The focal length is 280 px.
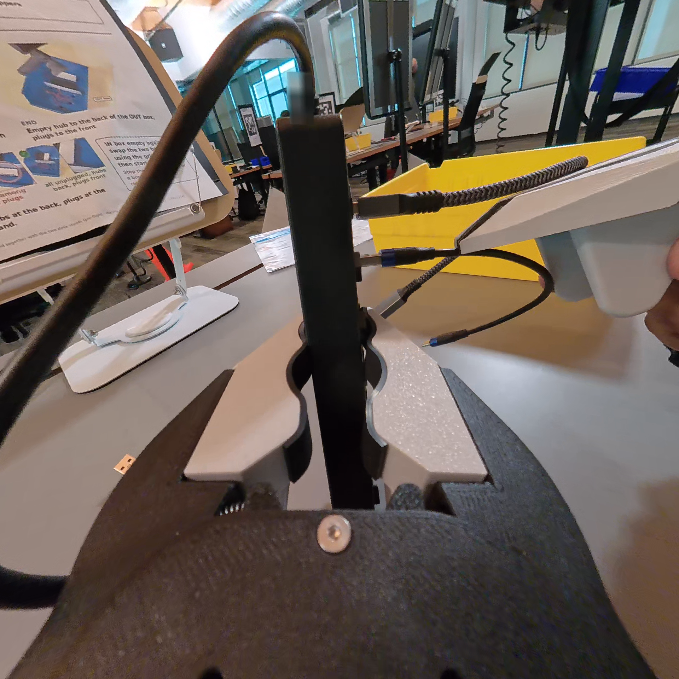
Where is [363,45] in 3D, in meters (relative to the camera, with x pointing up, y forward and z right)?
(0.948, 0.919, 0.078)

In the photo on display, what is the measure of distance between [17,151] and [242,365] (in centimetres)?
34.8

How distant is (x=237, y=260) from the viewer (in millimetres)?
609

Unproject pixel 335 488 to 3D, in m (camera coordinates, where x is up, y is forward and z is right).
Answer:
(-0.063, 0.120, -0.002)

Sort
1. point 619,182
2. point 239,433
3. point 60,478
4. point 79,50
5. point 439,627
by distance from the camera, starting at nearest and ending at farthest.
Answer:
point 439,627, point 239,433, point 619,182, point 60,478, point 79,50

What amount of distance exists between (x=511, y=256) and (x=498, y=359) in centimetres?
12.9

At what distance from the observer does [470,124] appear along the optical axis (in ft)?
10.22

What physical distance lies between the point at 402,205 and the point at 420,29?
23.232 ft

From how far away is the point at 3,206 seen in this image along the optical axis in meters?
0.24

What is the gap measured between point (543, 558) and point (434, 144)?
172.85 inches

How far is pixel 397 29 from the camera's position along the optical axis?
96.6 centimetres

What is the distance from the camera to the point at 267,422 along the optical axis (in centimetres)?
7.5

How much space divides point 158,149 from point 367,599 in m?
0.09

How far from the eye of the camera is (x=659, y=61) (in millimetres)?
4216

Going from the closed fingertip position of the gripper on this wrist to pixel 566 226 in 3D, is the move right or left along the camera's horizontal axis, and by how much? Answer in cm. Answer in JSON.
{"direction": "right", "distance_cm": 8.1}

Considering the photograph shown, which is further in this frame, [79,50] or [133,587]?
[79,50]

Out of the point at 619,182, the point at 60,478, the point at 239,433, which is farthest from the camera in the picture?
the point at 60,478

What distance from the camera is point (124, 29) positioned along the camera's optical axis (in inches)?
12.54

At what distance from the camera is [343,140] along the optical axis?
84 mm

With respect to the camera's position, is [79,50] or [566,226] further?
[79,50]

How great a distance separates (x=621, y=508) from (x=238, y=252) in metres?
0.70

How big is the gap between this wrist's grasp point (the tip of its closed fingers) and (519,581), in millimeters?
123

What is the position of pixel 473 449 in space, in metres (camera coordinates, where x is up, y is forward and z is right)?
(-0.027, 0.069, 0.033)

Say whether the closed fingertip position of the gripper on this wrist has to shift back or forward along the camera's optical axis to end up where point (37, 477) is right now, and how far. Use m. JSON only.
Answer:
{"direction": "forward", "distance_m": 0.085}

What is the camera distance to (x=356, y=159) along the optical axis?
7.404 feet

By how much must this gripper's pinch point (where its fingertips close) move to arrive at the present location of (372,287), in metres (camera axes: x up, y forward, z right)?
(0.058, 0.243, 0.046)

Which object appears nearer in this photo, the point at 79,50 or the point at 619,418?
the point at 619,418
